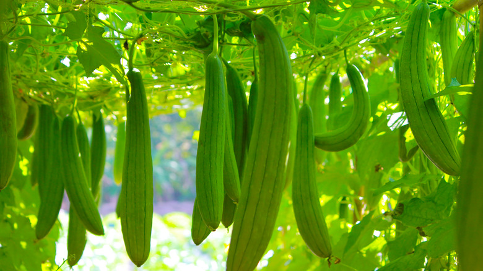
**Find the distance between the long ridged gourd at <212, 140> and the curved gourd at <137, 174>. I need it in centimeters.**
17.1

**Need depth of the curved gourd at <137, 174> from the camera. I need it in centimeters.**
125.0

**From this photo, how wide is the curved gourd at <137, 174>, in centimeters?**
5.5

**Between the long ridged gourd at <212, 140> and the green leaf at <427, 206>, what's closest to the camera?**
long ridged gourd

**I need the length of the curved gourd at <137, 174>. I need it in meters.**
0.360

